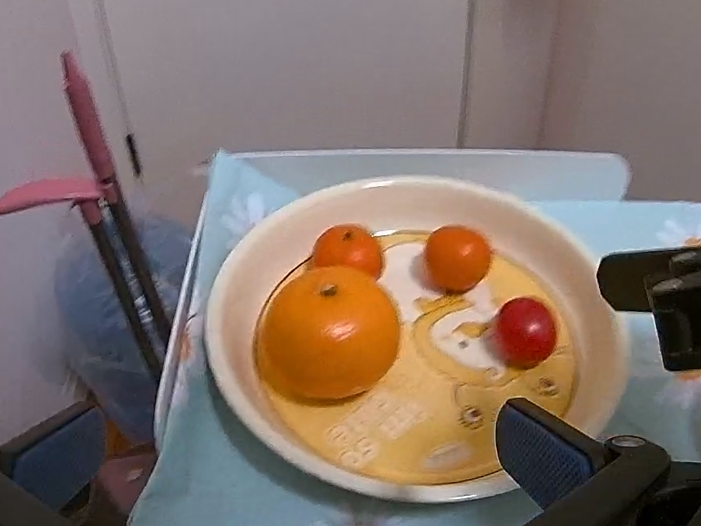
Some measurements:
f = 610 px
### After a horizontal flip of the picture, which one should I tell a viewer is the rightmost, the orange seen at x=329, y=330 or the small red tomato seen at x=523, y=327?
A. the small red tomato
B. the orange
B.

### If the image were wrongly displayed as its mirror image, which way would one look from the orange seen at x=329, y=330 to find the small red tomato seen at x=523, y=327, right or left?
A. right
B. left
B.

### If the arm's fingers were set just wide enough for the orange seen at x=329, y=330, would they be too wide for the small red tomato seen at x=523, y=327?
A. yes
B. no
A.

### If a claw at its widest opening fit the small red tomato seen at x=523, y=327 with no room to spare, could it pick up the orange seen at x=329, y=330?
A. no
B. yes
A.

